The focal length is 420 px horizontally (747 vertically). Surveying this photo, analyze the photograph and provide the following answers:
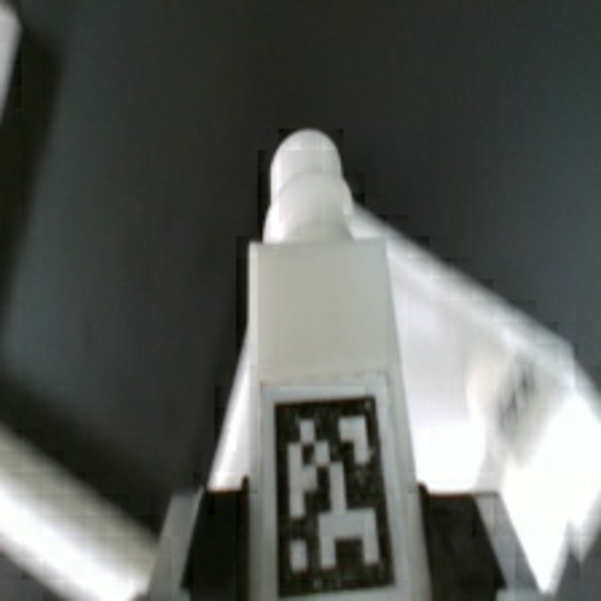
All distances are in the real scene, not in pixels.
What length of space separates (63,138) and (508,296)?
0.282m

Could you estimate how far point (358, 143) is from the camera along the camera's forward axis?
259 millimetres

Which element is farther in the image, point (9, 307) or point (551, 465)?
point (9, 307)

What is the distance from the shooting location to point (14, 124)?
0.887 feet

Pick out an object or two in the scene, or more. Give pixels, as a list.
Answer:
- white plastic block leg [323,323]

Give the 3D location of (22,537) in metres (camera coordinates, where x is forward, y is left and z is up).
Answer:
(0.248, 0.165, -0.080)

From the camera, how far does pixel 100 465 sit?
27.4cm

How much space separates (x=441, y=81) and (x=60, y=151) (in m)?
0.238

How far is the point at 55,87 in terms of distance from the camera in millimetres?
268

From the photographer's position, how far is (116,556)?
0.857ft

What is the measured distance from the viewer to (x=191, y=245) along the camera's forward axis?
10.51 inches

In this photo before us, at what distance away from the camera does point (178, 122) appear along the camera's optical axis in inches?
10.44

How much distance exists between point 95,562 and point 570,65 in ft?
1.067

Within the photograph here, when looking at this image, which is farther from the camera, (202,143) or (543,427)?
(202,143)

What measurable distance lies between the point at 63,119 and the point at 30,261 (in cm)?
5.5

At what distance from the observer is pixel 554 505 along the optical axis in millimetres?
238

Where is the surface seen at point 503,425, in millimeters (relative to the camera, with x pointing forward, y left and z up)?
(250, -116, -43)
